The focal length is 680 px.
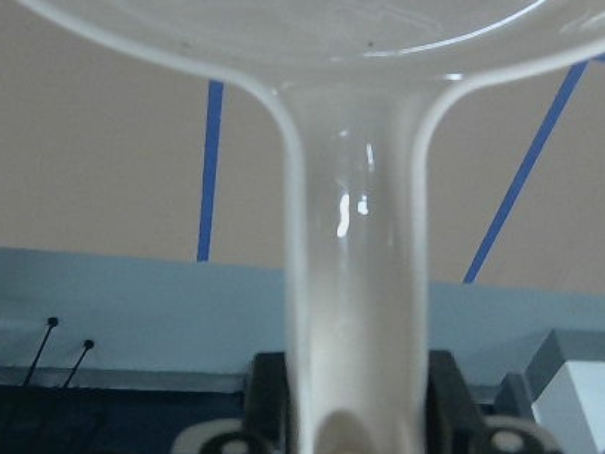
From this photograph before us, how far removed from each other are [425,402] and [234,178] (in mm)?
395

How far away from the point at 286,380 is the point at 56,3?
9.5 cm

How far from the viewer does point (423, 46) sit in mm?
204

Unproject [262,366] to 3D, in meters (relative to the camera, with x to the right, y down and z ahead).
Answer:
(-0.008, 0.028, 0.139)

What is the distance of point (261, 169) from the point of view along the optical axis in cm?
51.5

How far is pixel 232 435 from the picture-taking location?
0.351ft

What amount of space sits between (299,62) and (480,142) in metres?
0.367

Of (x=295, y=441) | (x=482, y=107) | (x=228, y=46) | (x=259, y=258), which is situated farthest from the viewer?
(x=259, y=258)

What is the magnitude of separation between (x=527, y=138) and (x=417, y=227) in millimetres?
398

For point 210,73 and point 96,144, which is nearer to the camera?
point 210,73

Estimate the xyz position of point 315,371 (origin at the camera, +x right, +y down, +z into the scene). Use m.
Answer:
(0.003, 0.030, 0.143)

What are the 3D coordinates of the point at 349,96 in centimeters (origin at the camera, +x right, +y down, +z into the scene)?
(1.0, -2.8, 15.0)

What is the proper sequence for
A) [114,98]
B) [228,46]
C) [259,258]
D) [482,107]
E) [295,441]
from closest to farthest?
1. [295,441]
2. [228,46]
3. [114,98]
4. [482,107]
5. [259,258]

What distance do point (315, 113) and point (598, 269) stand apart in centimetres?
53.8

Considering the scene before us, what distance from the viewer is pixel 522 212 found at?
56.3 cm

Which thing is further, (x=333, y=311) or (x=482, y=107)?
(x=482, y=107)

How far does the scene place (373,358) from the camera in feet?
0.469

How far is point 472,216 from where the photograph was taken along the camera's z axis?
22.27 inches

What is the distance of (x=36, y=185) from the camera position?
1.687ft

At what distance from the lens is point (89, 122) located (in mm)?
476

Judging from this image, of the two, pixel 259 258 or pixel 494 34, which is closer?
pixel 494 34

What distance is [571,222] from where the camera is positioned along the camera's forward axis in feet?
1.886

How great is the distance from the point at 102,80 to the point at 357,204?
352 millimetres
